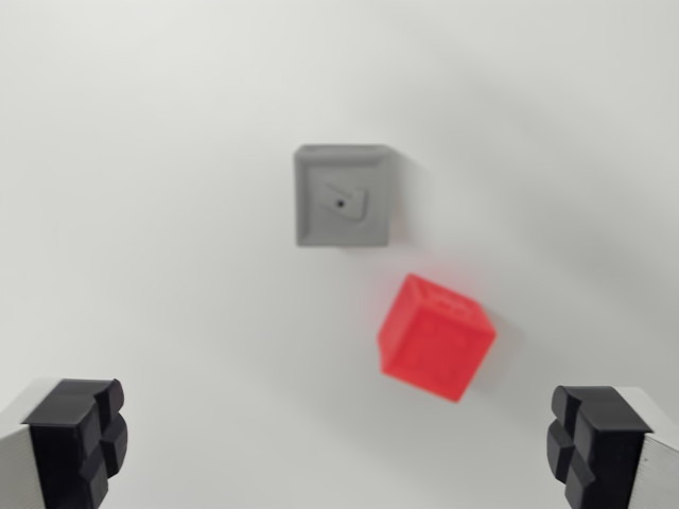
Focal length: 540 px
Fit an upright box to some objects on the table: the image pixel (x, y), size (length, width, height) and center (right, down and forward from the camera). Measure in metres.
red cube: [434, 338]; [0.057, 0.056, 0.054]; [0.061, 0.050, 0.356] m

